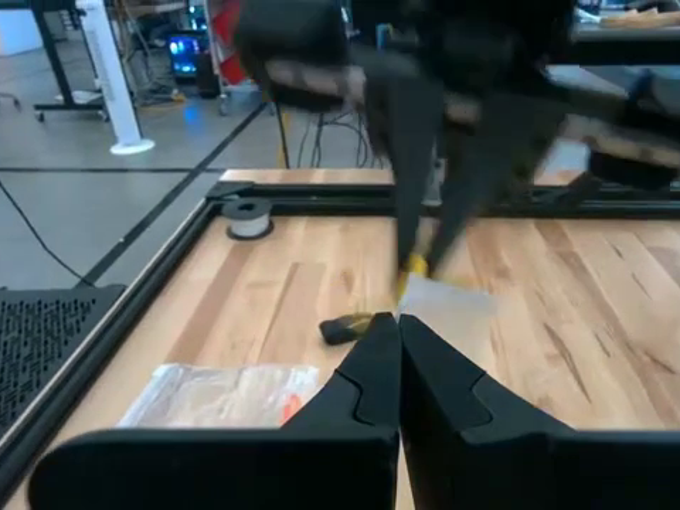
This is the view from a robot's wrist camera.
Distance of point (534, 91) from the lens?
around 163mm
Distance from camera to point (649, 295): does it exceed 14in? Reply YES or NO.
YES
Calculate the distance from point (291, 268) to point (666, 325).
around 406mm
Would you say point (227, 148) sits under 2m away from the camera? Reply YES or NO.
NO
